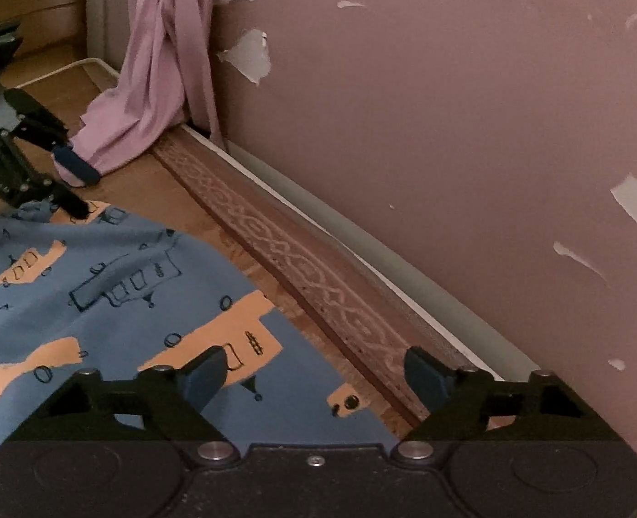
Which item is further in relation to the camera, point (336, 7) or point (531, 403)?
point (336, 7)

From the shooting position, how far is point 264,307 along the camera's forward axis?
204mm

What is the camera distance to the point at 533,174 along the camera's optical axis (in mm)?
158

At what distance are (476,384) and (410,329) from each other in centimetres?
11.8

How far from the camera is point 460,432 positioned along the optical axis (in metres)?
0.06

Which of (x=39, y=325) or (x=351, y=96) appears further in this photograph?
(x=351, y=96)

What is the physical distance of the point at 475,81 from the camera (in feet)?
0.54

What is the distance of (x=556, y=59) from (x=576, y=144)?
0.151 feet

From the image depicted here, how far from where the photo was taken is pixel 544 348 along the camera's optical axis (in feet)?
0.59

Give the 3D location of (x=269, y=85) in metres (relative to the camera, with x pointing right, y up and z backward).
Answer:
(-0.048, 0.171, -0.302)

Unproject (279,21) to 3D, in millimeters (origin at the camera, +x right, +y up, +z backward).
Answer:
(-36, 220, -259)

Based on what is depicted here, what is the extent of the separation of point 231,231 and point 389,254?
0.12m

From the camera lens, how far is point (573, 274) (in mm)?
155

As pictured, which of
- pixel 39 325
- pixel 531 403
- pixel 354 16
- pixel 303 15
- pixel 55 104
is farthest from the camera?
pixel 55 104

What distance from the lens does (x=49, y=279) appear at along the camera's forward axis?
0.19 m

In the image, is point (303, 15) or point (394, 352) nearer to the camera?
point (394, 352)

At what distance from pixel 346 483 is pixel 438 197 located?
0.20 metres

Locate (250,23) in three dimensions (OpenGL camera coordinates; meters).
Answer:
(-0.069, 0.244, -0.287)

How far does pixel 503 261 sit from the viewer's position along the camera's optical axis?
7.51 inches

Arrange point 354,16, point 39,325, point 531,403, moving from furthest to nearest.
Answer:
point 354,16 → point 39,325 → point 531,403

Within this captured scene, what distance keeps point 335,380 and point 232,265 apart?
0.341ft

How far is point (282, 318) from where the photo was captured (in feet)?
0.65

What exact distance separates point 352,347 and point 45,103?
0.80 metres
